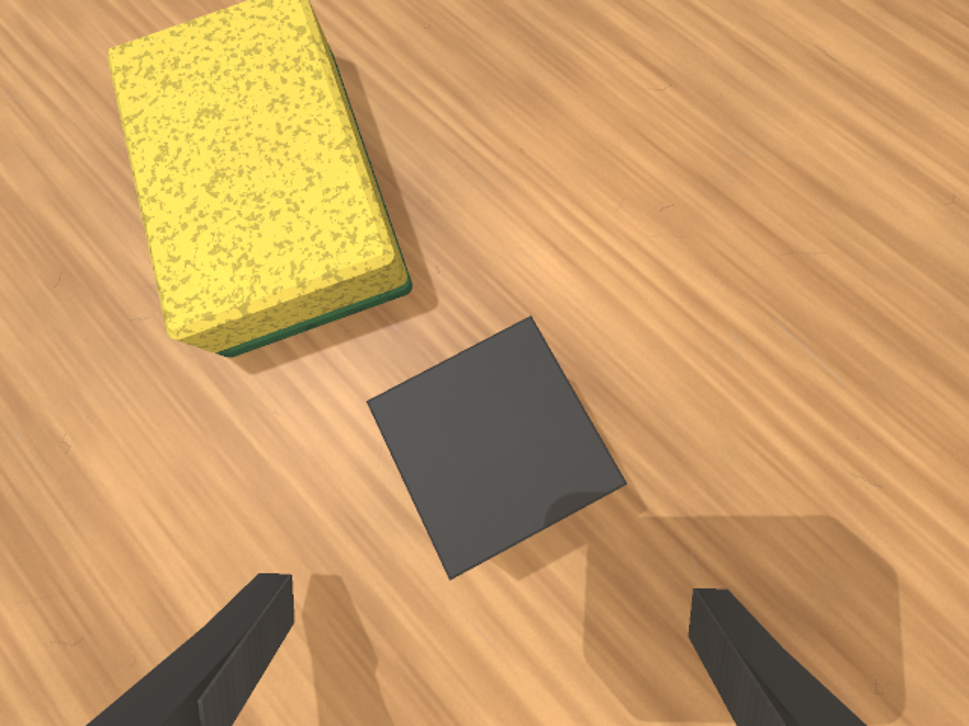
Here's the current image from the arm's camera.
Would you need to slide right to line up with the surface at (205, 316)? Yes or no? No
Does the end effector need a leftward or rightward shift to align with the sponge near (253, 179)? Left
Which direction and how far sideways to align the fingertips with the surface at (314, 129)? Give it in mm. 45 millimetres to the left
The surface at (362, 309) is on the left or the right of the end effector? Left
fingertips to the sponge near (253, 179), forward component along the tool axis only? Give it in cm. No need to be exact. 3 centimetres
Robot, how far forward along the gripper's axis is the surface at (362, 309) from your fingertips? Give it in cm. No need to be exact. 4 centimetres
